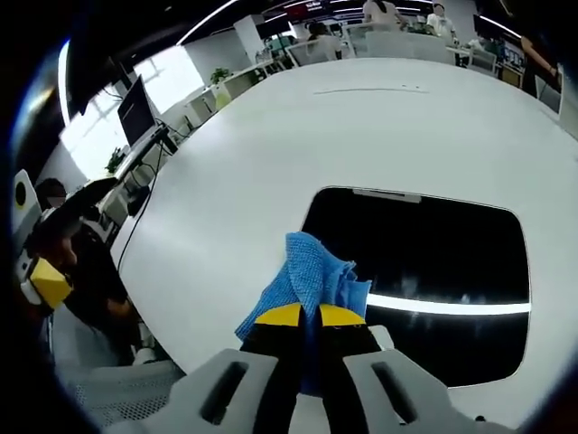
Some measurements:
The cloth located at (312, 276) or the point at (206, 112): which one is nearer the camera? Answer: cloth located at (312, 276)
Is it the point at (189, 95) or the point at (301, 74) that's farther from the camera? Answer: point at (189, 95)
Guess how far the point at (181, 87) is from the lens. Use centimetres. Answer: 311.9
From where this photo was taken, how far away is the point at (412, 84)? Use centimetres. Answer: 34.1
